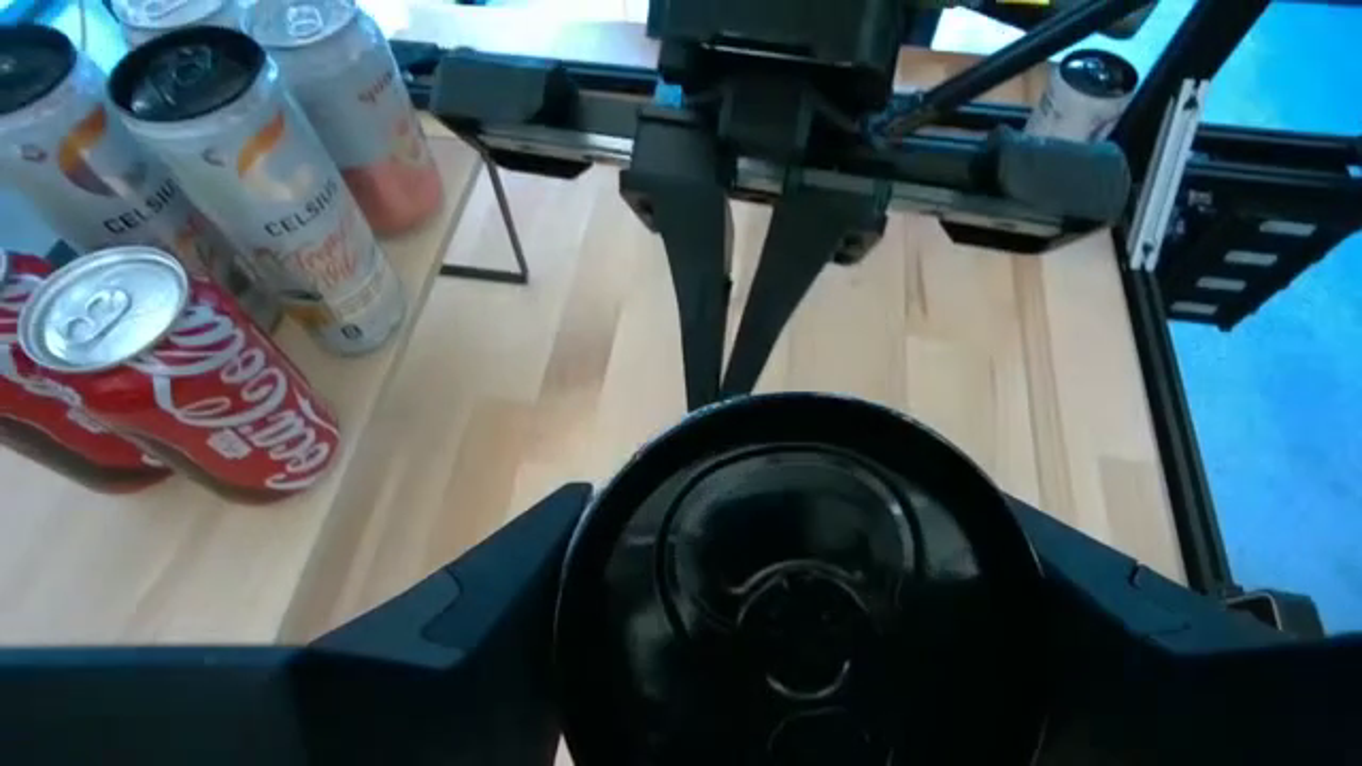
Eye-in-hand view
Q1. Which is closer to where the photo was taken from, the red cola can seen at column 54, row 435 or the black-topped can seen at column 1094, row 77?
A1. the red cola can

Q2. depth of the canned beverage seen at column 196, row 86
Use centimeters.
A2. 25.5 centimeters

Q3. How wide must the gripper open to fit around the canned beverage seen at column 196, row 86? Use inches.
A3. 2.1 inches

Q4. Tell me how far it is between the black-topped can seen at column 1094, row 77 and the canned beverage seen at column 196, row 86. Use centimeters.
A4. 54.7 centimeters

